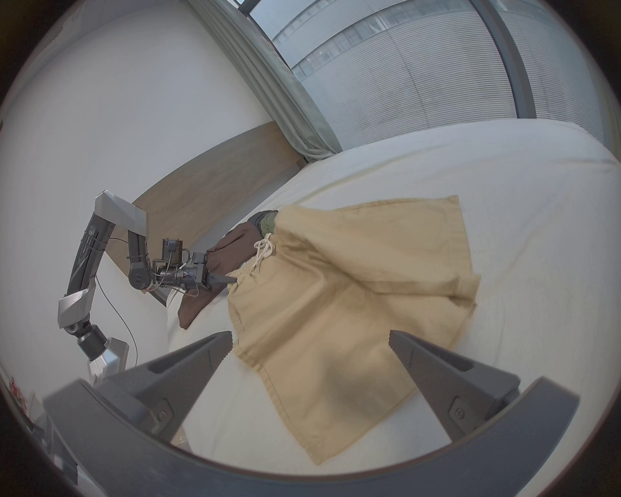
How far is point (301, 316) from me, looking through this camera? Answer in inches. 9 in
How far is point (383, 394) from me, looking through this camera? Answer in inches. 5 in
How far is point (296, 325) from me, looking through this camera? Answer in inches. 9 in
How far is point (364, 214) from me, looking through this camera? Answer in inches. 13 in
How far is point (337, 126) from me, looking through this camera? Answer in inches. 42 in
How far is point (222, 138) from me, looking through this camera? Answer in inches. 35 in
